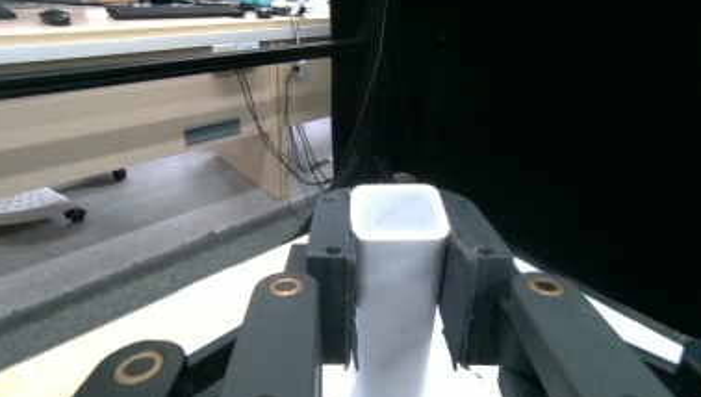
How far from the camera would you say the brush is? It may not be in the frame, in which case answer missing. missing
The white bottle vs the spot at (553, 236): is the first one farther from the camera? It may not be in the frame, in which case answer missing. Nope.
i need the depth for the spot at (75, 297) 122.3 centimeters.
